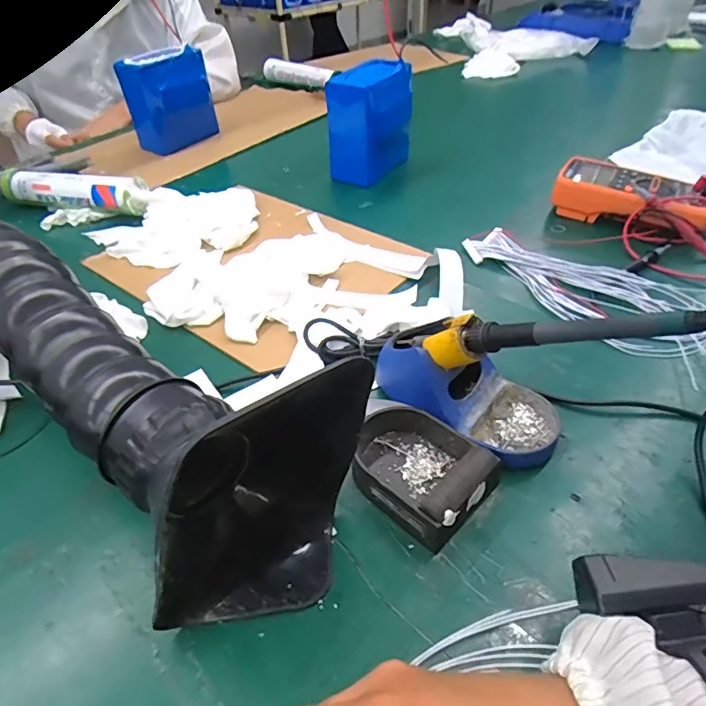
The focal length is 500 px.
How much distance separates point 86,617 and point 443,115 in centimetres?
115.2

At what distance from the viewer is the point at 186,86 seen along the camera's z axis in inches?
32.77

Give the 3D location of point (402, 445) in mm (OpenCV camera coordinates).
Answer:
(39, 74, 395)

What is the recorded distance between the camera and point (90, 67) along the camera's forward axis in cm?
101.0

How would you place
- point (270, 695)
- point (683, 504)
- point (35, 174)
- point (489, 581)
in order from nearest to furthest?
point (270, 695), point (489, 581), point (683, 504), point (35, 174)

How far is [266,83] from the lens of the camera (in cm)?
112.1

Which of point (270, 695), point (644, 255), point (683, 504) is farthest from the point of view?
point (644, 255)

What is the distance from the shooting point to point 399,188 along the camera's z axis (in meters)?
0.79

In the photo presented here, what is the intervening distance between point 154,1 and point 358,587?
117.8cm

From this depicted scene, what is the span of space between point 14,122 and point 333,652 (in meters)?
1.21

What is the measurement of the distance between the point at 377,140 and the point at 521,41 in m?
0.67

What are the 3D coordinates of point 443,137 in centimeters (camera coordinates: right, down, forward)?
(21.2, -50.3, 115.5)

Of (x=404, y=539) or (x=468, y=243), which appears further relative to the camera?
(x=468, y=243)

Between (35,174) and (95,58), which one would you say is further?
(95,58)

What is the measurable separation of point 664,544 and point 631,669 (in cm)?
15.7

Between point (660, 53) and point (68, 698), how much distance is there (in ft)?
5.02

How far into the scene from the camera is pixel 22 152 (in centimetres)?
107.2

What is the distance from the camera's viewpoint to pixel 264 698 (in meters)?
0.28

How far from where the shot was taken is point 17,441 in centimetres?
42.5

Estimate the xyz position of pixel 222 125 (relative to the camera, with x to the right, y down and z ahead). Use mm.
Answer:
(-246, -430, 935)

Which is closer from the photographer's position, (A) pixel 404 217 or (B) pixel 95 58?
(A) pixel 404 217

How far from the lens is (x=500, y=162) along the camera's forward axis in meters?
0.85

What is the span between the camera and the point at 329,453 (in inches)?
14.15
